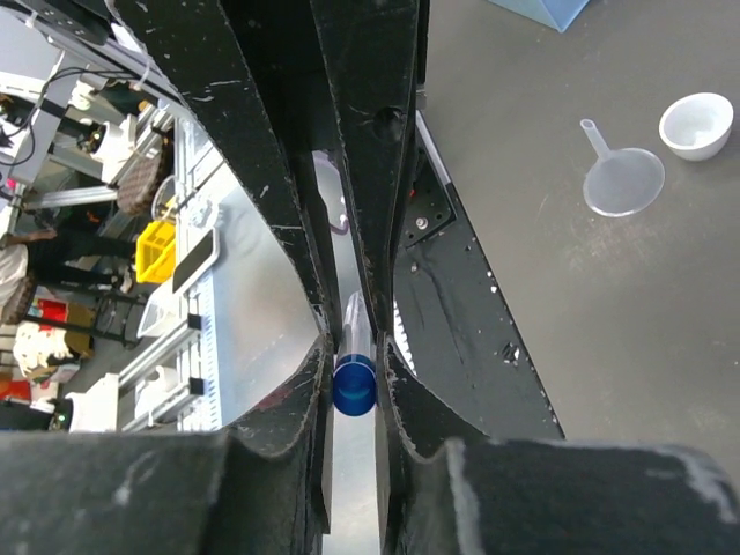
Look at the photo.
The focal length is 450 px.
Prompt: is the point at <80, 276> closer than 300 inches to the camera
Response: yes

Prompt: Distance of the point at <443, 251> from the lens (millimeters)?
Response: 497 millimeters

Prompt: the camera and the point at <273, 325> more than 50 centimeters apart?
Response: yes

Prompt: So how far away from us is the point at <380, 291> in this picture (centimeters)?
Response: 14.4 centimeters

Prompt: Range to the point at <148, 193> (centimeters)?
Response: 143.9 centimeters

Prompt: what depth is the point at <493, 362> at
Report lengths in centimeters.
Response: 42.5 centimeters

